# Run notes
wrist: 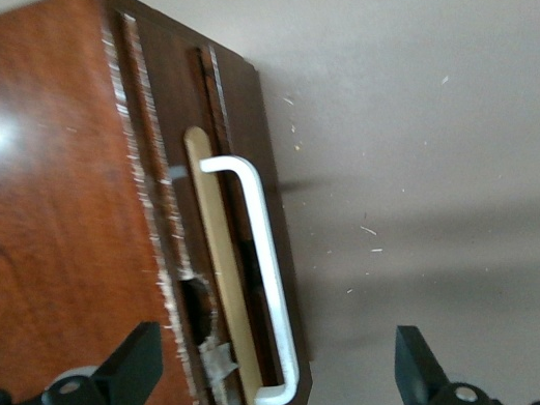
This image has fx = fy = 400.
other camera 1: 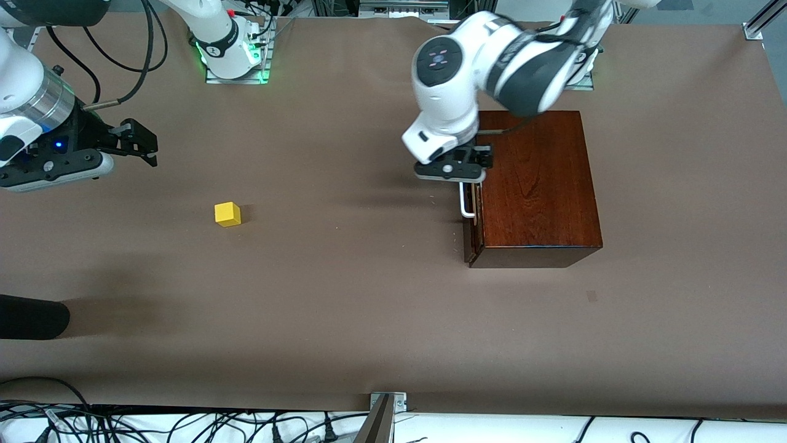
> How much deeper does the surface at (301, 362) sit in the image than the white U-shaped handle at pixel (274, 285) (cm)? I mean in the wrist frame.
13.1
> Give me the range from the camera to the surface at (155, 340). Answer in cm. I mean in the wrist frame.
15.2
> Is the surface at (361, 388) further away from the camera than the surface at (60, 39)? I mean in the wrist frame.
yes
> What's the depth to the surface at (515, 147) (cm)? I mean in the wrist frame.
34.2
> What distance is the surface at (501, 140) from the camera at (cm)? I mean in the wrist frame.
34.4
